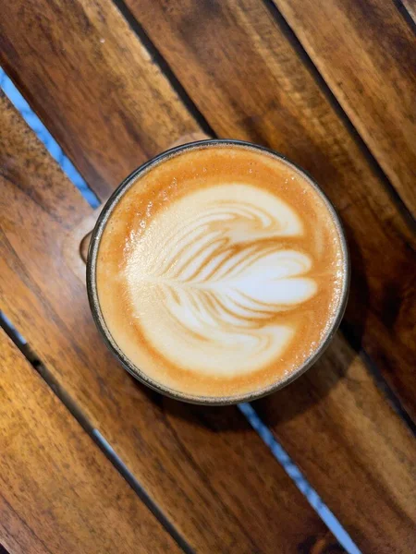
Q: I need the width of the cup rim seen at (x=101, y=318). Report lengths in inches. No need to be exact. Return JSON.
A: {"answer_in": 3}
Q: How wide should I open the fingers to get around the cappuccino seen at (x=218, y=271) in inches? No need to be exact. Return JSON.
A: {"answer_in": 3}
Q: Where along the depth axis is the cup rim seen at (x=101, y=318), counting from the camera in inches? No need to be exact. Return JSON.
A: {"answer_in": 11}
